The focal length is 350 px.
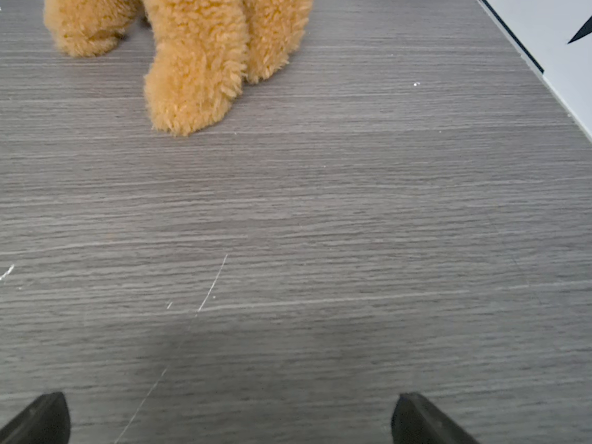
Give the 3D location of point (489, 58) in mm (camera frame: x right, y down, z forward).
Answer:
(149, -121, 298)

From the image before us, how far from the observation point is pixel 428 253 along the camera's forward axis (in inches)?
7.29

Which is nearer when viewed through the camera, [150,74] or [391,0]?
[150,74]

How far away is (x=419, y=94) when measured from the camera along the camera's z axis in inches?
10.07

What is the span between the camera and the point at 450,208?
204 millimetres

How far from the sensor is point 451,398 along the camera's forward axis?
15.0 cm

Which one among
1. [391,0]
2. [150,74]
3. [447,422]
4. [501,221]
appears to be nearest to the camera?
[447,422]

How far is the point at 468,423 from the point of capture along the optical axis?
147 mm

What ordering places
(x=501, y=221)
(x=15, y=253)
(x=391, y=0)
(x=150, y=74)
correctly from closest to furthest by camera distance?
1. (x=15, y=253)
2. (x=150, y=74)
3. (x=501, y=221)
4. (x=391, y=0)

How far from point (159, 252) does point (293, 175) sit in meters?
0.081

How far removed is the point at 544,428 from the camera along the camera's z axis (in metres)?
0.153

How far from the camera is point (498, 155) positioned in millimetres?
236

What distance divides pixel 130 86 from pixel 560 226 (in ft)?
0.848

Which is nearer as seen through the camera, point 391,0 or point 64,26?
point 64,26

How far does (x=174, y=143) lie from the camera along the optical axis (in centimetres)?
18.7

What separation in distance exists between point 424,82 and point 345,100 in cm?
6.8

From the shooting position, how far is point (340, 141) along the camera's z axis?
21.4 centimetres

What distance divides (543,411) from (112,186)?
209mm

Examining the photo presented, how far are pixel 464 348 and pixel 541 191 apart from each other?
0.115 metres

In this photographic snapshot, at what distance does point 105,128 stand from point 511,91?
0.926 ft

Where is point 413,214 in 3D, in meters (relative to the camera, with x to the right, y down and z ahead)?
(0.060, -0.004, 0.196)

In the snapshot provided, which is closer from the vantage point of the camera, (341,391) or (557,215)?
(341,391)

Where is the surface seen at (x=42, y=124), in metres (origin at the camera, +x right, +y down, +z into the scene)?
(-0.145, -0.052, 0.177)
